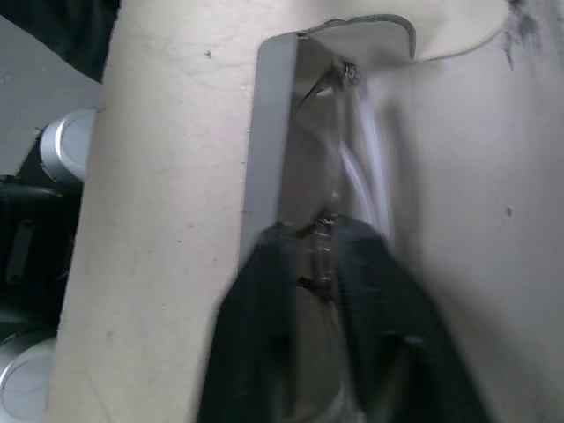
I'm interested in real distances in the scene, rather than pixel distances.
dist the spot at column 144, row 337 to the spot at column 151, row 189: 0.061 meters
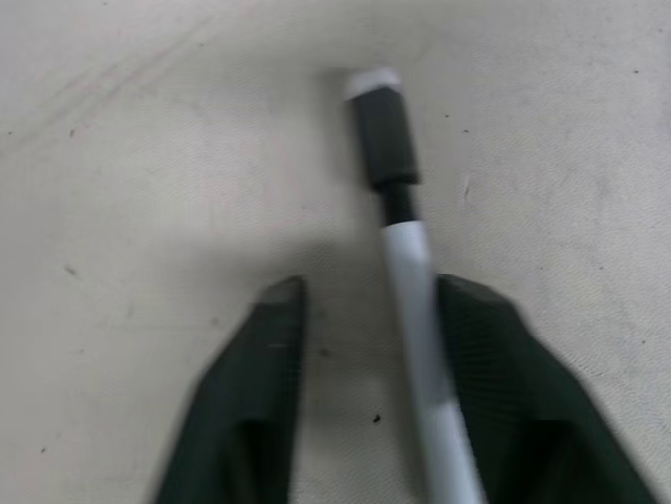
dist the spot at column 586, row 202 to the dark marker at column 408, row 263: 0.054 meters
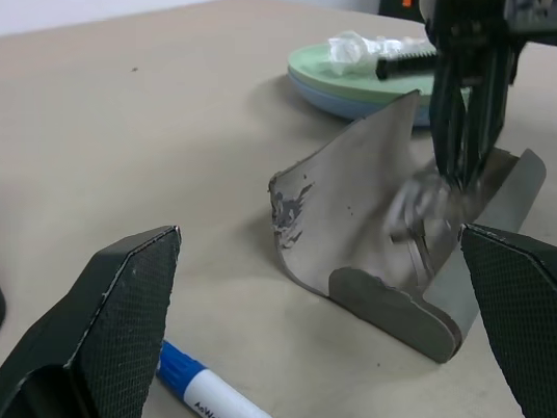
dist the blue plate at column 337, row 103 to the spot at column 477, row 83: 0.134 meters
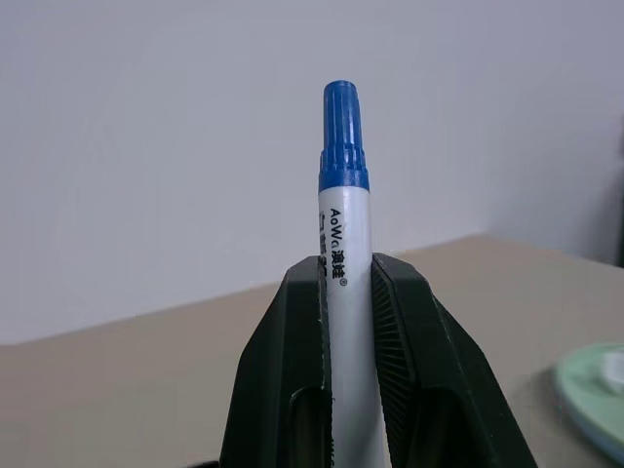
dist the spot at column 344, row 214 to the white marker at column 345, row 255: 0.011 meters
